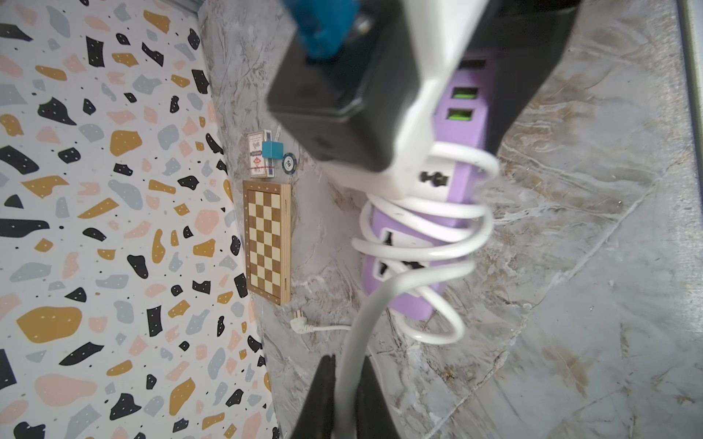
The gap from the gripper tips to the chessboard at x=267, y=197 is around 446 millimeters.
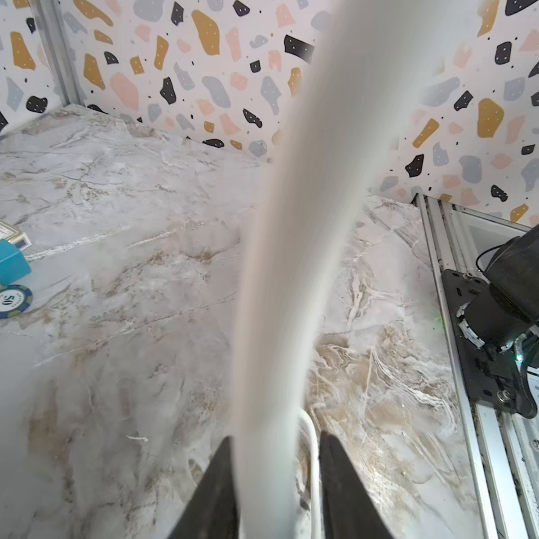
The gap from the gripper tips to the teal block is around 360 millimeters.
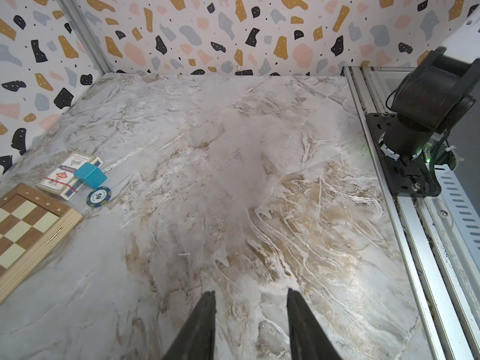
The gap from the gripper tips to the chessboard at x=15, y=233 is around 387 millimeters.
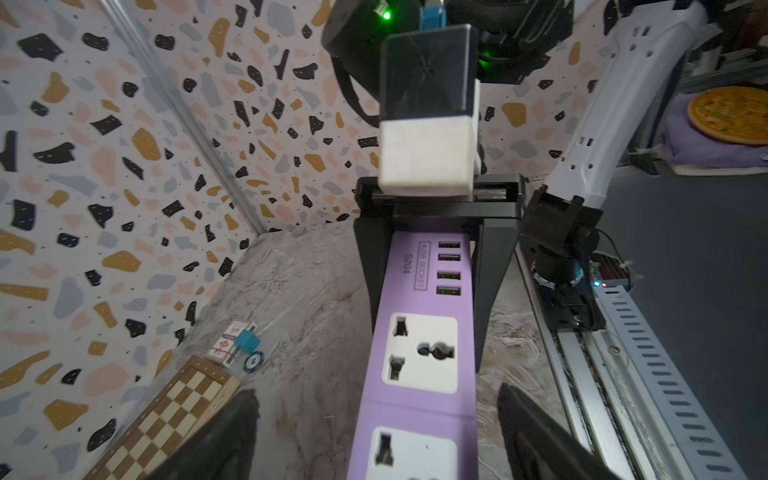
The gap from the gripper tips to the power strip at x=417, y=405 is around 20 millimeters.
